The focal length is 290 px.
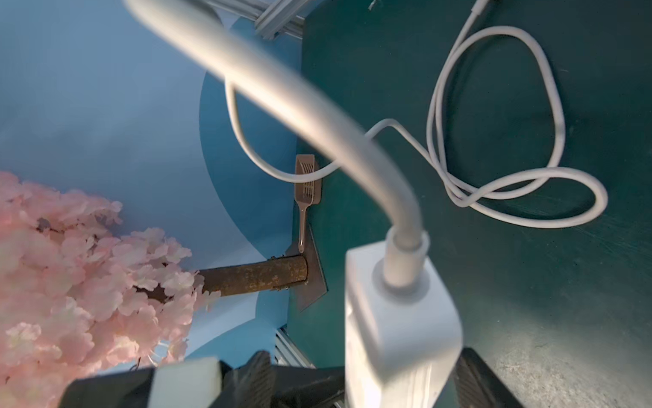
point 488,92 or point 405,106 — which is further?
point 405,106

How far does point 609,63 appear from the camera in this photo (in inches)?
8.33

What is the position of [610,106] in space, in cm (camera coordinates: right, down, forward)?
(23.3, -7.4, 21.0)

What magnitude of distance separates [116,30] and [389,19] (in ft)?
1.595

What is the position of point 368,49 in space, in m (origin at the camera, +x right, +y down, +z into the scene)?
(0.073, -0.237, 0.471)

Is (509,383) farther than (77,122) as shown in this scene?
No

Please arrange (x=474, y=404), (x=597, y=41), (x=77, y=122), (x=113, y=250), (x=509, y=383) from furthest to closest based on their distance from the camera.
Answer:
(x=77, y=122) → (x=113, y=250) → (x=509, y=383) → (x=597, y=41) → (x=474, y=404)

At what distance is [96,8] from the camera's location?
54.5cm

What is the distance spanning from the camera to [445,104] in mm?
344

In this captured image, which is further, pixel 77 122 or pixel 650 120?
pixel 77 122

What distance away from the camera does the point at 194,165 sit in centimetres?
65.0

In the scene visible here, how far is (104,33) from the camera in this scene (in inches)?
21.80

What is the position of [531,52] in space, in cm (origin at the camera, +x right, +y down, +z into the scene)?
(20.1, -13.8, 26.1)

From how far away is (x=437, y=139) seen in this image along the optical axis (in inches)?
13.57

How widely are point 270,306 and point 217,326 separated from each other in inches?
5.06

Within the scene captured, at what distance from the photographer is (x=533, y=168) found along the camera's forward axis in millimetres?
259

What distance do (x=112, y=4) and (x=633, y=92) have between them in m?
0.747

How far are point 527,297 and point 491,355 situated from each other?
0.075 metres

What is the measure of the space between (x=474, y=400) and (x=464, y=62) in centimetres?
34.7

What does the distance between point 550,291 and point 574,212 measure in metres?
0.072

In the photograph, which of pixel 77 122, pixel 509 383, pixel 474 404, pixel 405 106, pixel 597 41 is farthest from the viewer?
pixel 77 122

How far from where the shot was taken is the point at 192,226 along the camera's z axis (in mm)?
663

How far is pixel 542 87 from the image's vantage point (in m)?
0.253
